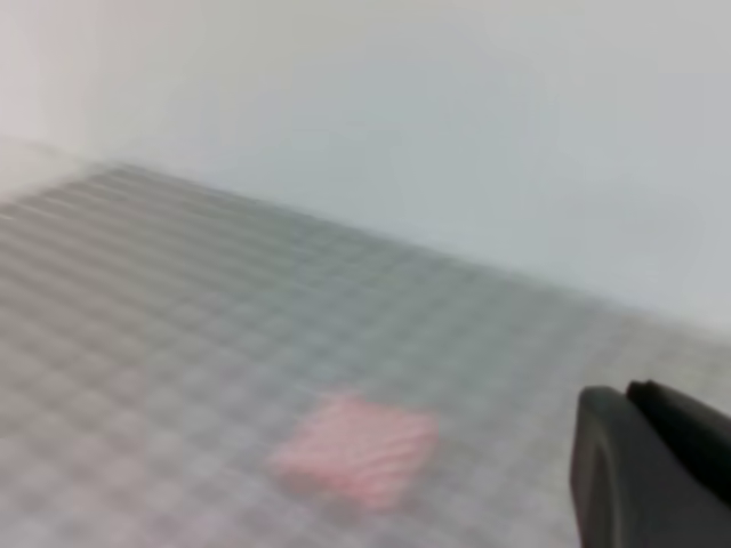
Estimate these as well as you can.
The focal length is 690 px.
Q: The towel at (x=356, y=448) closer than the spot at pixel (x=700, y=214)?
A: yes
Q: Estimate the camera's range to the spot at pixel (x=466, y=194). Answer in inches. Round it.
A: 33 inches
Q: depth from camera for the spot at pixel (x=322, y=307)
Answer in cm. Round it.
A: 80 centimeters
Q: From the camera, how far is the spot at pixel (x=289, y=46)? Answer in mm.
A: 887 millimeters
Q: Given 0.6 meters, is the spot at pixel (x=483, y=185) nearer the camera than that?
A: no
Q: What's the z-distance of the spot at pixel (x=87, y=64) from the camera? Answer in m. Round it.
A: 1.09 meters
